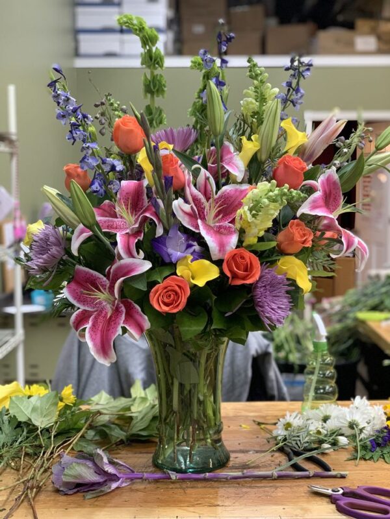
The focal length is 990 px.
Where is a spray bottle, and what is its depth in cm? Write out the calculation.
Position in the image: (320, 372)
Edge pixels: (317, 407), (318, 314)
Size in the image = √((318 - 317)² + (407 - 314)²) = 93 px
Actual size ≈ 18.6 cm
Distance = focal length · actual size / size in the image = 990 · 18.6 / 93 = 198.0 cm
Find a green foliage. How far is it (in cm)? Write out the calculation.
Position in the image: (151, 65)
Edge pixels: (138, 17), (160, 124)
Size in the image = √((160 - 138)² + (124 - 17)²) = 109 px
Actual size ≈ 18.4 cm
Distance = focal length · actual size / size in the image = 990 · 18.4 / 109 = 167.1 cm
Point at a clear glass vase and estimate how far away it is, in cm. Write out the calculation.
Position in the image: (189, 400)
Edge pixels: (175, 326), (193, 471)
Size in the image = √((193 - 175)² + (471 - 326)²) = 146 px
Actual size ≈ 24.7 cm
Distance = focal length · actual size / size in the image = 990 · 24.7 / 146 = 167.5 cm
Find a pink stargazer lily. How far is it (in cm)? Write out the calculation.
Position in the image: (105, 307)
Edge pixels: (100, 362), (114, 263)
Size in the image = √((114 - 100)² + (362 - 263)²) = 100 px
Actual size ≈ 15.7 cm
Distance = focal length · actual size / size in the image = 990 · 15.7 / 100 = 155.4 cm
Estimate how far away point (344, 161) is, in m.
1.650
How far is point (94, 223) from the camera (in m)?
1.531
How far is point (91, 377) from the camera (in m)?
2.641
